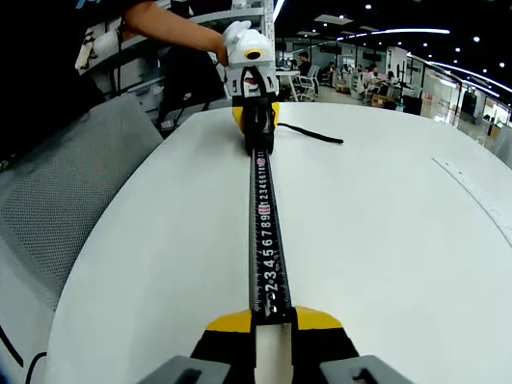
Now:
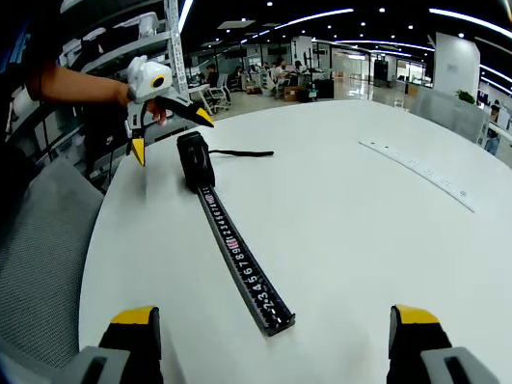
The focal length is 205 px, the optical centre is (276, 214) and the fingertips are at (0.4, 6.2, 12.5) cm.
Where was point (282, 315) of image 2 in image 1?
[280, 305]
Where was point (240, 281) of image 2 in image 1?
[253, 250]
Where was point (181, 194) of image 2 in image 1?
[236, 154]
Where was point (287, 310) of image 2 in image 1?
[289, 301]
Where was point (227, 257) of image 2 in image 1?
[252, 221]
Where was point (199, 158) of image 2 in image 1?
[261, 120]
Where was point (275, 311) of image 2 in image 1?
[275, 297]
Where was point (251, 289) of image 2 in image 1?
[260, 263]
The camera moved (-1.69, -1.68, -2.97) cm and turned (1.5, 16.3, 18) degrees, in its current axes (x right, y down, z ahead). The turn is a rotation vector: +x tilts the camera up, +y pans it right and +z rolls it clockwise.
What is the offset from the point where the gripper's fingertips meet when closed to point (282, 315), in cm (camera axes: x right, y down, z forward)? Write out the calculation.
Match in image 1: (280, 305)
Lens distortion: small
With the camera's turn undone = (280, 305) rotated by (-1.5, -16.3, -18) degrees = (251, 316)
Disparity in x = 251 - 282 = -31 px
Pixels from centre = 251 - 276 = -25 px
Depth = (focal length * move right - pixels from centre * move ahead) / disparity = (205 * (-1.69) - (-25) * (-2.97)) / (-31) = (-346.45 - 74.25) / (-31) = -420.7 / (-31) = 13.6 cm
Right of the camera ~ 0.4 cm
Down from the camera ~ 7.4 cm
Offset = (right, down, depth) - fingertips = (0.4, 7.4, 13.6) - (0.4, 6.2, 12.5) = (0.0, 1.2, 1.1) cm
Between the fingers? maybe
